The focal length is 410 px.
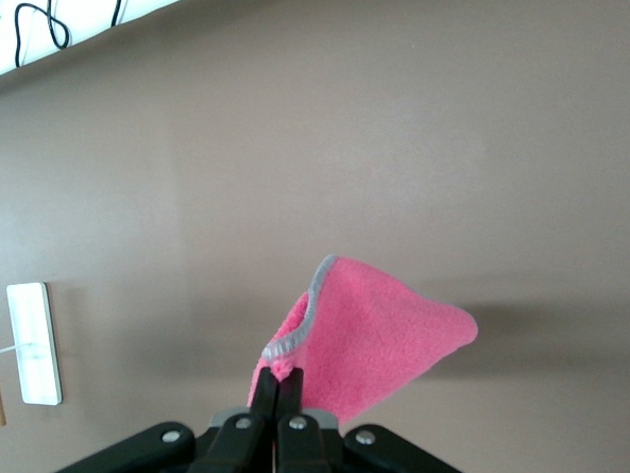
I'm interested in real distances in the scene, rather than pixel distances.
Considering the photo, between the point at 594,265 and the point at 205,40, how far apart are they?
1.951 ft

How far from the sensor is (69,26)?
72.6 cm

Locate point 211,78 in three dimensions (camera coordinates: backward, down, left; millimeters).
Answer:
(-618, -238, 155)

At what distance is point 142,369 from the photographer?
705 mm

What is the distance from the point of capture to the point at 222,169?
61.9 cm

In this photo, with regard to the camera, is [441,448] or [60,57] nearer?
[441,448]

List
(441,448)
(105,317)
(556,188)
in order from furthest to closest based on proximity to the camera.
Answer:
(105,317) → (441,448) → (556,188)

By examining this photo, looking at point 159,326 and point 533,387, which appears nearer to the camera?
point 533,387

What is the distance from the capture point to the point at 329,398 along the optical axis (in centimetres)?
16.8

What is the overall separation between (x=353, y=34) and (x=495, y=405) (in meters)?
0.492

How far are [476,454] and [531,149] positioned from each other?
367mm

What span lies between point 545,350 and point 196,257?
0.495 m

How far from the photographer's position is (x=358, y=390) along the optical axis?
0.570 ft

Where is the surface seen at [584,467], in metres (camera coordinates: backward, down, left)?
(-0.450, 0.255, -0.298)

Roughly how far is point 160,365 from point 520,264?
57.3 cm

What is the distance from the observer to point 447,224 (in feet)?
1.629

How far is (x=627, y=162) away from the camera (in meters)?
0.423

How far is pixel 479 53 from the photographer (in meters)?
0.474

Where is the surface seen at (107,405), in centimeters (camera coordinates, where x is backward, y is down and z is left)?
(-74.5, 31.2, 38.3)

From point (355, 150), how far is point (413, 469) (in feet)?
1.551

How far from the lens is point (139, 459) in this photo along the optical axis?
9.8cm

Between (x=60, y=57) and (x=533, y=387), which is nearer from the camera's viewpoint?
(x=533, y=387)

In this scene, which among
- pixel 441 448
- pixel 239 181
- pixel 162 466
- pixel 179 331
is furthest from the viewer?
pixel 179 331
